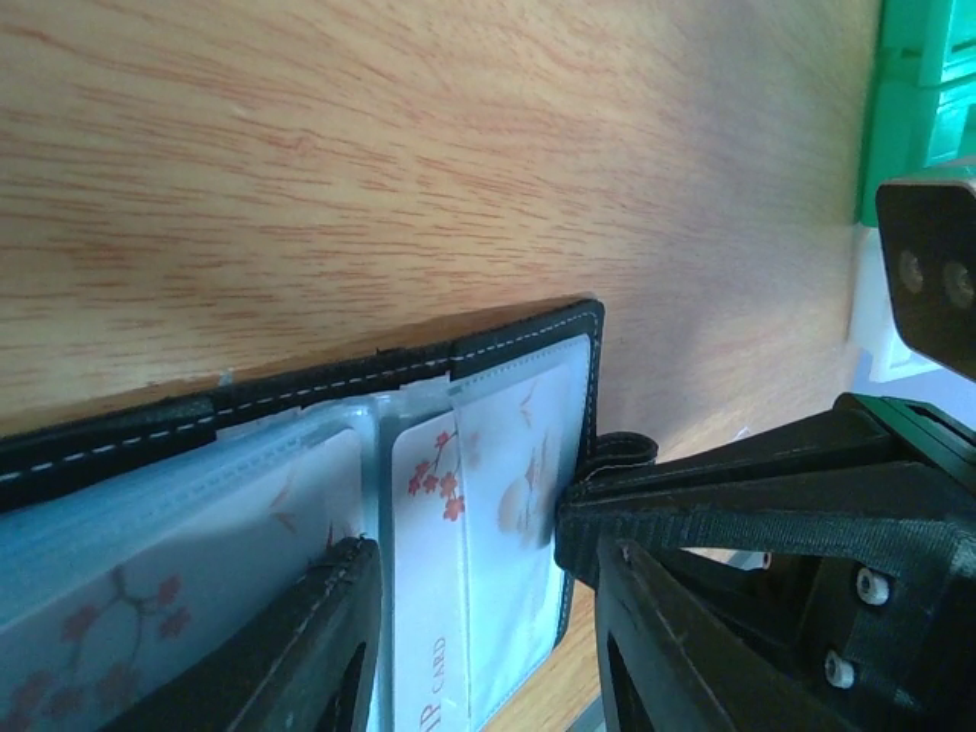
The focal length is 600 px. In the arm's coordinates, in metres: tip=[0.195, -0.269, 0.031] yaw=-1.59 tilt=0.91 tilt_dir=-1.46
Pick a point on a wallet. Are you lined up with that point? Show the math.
Wallet: at (194, 537)
Where the gripper would land if it went straight down: (418, 535)
Offset right in the picture: about -0.038 m
Offset up in the picture: about 0.023 m
Picture right, in the arm's axes = (cos(yaw), sin(yaw)) = (cos(-1.59), sin(-1.59)) = (-0.019, -1.000)
Picture up, in the arm's axes = (-sin(yaw), cos(yaw)) = (1.000, -0.019)
Move = offset right * picture right + offset up * picture up = -0.038 * (-0.019, -1.000) + 0.023 * (1.000, -0.019) = (0.024, 0.038) m
New position = tip + move = (0.195, -0.269) + (0.024, 0.038) = (0.219, -0.231) m
Length of the move = sqrt(0.024^2 + 0.038^2) = 0.045 m
Lined up (within 0.02 m)? 0.045 >= 0.02, so no
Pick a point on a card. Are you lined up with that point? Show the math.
Card: at (429, 487)
Where the gripper would land if it went straight down: (418, 535)
Offset right in the picture: about 0.003 m
Offset up in the picture: about 0.008 m
Picture right, in the arm's axes = (cos(yaw), sin(yaw)) = (cos(-1.59), sin(-1.59)) = (-0.019, -1.000)
Picture up, in the arm's axes = (-sin(yaw), cos(yaw)) = (1.000, -0.019)
Move = offset right * picture right + offset up * picture up = 0.003 * (-0.019, -1.000) + 0.008 * (1.000, -0.019) = (0.008, -0.003) m
New position = tip + move = (0.195, -0.269) + (0.008, -0.003) = (0.203, -0.272) m
Length of the move = sqrt(0.008^2 + (-0.003)^2) = 0.009 m
Lined up (within 0.02 m)? 0.009 < 0.02, so yes
